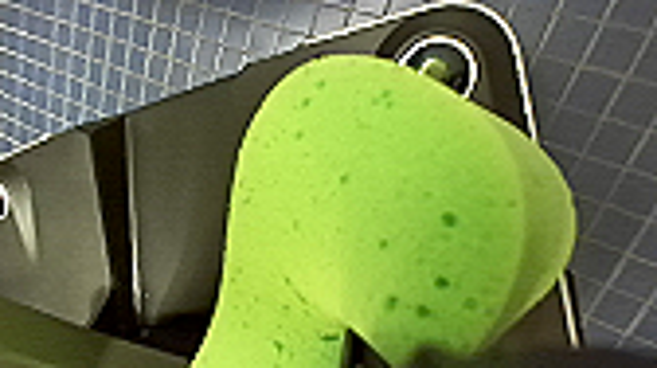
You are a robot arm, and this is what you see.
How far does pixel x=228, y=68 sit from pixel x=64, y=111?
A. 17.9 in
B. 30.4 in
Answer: A
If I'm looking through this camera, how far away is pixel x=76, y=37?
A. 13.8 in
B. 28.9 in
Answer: B
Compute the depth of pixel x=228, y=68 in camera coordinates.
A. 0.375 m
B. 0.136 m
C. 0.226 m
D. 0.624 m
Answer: D
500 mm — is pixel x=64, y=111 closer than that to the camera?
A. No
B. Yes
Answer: A
